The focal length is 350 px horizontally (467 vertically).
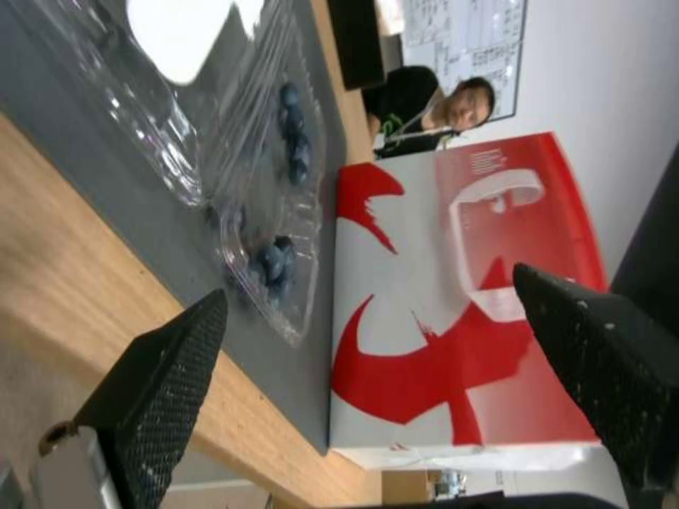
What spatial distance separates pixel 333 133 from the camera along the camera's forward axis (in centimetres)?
50.4

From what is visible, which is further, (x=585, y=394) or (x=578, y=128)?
(x=578, y=128)

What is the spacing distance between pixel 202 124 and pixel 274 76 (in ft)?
0.43

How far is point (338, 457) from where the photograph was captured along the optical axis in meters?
0.39

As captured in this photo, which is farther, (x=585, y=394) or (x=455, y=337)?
(x=455, y=337)

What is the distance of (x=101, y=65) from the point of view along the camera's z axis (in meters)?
0.14

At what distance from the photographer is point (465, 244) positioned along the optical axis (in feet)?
1.28

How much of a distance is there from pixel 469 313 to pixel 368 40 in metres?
0.40

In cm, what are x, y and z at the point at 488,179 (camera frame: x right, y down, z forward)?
(17.3, -6.8, 39.7)

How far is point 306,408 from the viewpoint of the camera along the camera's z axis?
30.9 cm

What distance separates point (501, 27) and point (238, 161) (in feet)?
8.77

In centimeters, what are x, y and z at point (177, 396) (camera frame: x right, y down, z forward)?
(-3.8, 2.5, 8.2)

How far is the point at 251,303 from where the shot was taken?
0.774ft

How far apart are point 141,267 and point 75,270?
0.03 metres

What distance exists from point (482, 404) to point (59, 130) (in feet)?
1.17

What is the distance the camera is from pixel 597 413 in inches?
3.28

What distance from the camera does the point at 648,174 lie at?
289.7 centimetres

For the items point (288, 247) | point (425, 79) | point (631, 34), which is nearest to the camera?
point (288, 247)

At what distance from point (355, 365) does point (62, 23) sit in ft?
1.09

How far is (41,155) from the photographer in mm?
116

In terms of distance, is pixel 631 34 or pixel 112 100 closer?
pixel 112 100

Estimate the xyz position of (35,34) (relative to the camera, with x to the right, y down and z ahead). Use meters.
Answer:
(-0.105, -0.058, 0.119)

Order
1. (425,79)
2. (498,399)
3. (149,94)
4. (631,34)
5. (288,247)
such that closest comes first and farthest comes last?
(149,94) → (288,247) → (498,399) → (425,79) → (631,34)
